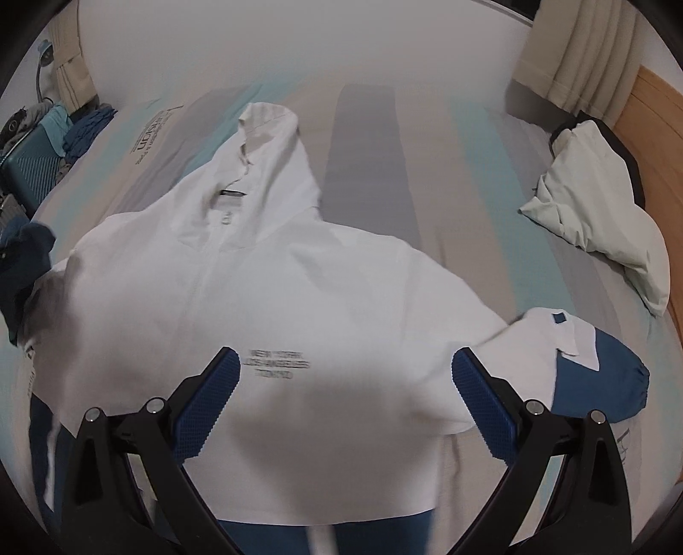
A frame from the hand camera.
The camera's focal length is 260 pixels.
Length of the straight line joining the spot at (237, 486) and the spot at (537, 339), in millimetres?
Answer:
Estimated: 322 mm.
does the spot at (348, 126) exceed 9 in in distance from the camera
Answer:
Yes
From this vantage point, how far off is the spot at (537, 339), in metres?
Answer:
Its depth is about 0.224 m.
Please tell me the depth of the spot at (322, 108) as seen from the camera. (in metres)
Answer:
Maybe 0.523 m.
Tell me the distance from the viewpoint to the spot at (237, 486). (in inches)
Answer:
It's 6.1 in away.
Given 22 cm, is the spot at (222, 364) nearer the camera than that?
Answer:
Yes
